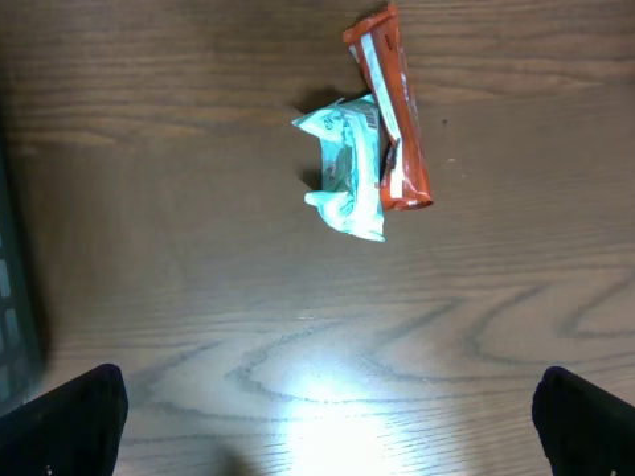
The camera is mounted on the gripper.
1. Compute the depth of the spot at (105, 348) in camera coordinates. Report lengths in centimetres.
It's 36.8 cm away.
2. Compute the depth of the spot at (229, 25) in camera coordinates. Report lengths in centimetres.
It's 37.5 cm away.
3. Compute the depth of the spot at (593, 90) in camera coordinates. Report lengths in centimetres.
It's 39.9 cm away.
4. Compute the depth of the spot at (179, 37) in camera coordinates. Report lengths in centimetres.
It's 37.2 cm away.
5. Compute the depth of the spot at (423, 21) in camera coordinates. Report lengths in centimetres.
It's 38.7 cm away.
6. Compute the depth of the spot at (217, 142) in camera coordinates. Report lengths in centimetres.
It's 37.5 cm away.
